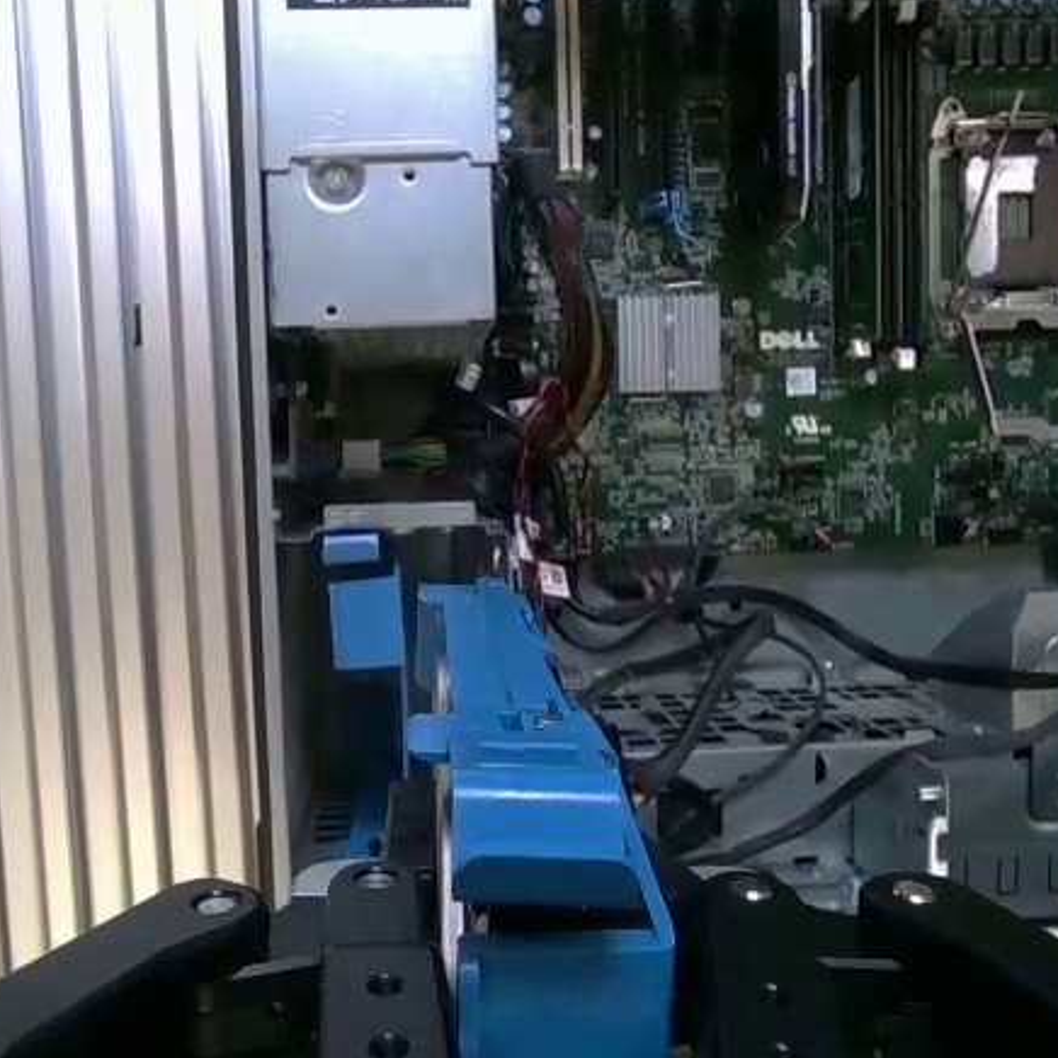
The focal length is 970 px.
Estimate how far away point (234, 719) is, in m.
0.47
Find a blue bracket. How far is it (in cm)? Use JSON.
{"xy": [569, 991], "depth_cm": 10.1}
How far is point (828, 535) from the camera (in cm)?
43.5
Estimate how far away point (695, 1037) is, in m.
0.10
